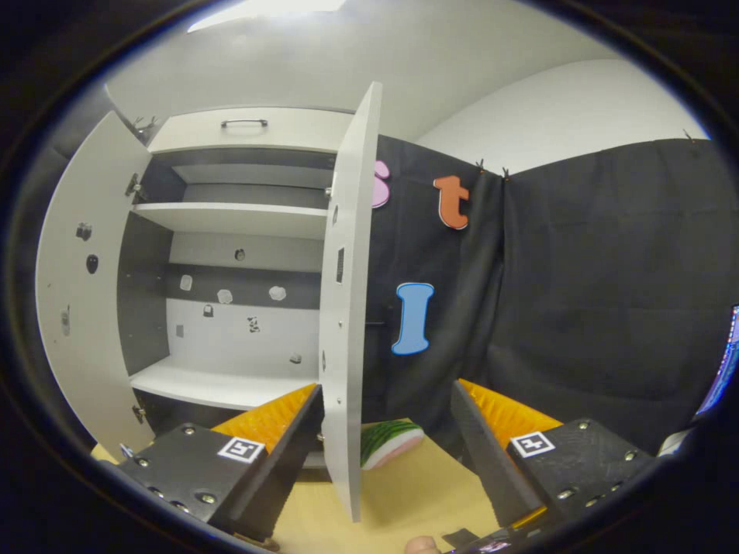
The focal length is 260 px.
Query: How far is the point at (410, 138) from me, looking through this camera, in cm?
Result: 215.2 cm
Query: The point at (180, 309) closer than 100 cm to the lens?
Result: Yes
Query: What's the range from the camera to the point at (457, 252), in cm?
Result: 101.6 cm
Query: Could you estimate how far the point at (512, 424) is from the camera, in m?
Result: 0.080 m
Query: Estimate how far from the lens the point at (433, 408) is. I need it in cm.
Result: 100.1 cm
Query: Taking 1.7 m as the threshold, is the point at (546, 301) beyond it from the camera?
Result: No
